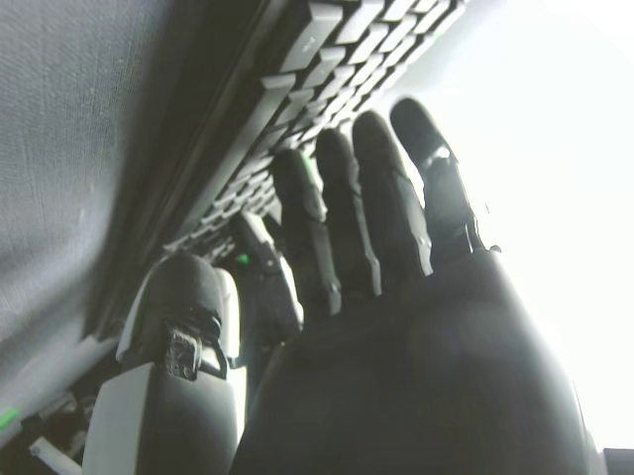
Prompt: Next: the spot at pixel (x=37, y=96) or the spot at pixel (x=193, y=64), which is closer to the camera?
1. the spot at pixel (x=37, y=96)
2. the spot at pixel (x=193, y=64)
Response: 1

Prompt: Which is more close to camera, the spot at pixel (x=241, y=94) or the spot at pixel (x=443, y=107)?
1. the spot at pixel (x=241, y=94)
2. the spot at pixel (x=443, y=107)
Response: 1

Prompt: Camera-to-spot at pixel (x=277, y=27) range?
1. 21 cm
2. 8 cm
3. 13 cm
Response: 2

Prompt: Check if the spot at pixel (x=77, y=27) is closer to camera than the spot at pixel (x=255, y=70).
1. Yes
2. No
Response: 1

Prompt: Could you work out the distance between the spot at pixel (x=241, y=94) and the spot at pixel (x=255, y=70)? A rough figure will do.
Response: 1 cm.

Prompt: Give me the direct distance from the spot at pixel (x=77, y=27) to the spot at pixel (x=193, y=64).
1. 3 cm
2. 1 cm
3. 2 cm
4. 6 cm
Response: 1

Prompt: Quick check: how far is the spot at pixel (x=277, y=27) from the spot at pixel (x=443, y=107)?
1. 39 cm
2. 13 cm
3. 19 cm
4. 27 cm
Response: 1

